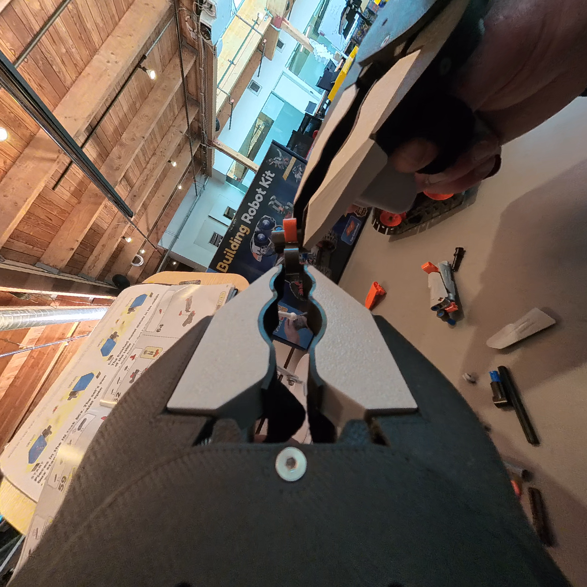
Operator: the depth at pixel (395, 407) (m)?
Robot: 0.06 m.
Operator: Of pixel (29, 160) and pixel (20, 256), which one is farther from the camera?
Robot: Pixel (20, 256).
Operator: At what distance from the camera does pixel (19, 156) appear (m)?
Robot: 2.67 m.
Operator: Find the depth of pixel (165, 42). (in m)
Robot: 3.83 m.
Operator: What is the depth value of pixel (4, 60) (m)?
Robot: 1.77 m.
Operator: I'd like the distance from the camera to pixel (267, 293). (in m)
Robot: 0.11 m.
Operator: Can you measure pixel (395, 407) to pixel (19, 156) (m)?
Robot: 4.26 m.
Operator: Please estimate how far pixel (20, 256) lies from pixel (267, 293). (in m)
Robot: 4.87 m.
